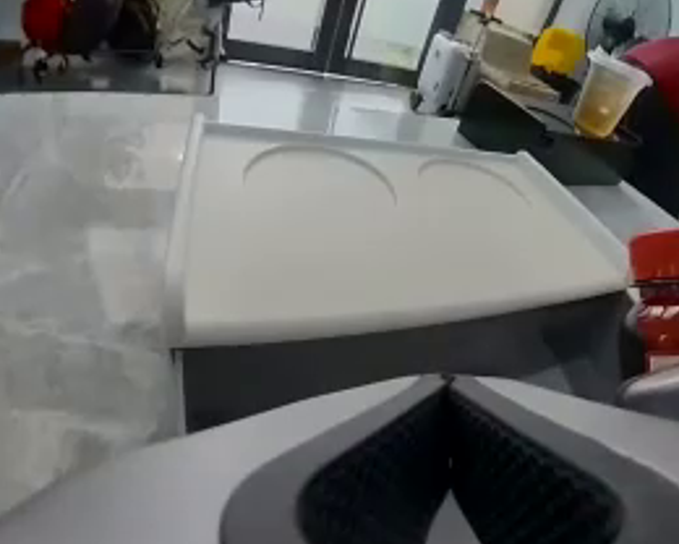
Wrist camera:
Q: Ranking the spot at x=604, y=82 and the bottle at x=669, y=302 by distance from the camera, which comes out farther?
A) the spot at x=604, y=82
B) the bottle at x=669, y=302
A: A) the spot at x=604, y=82
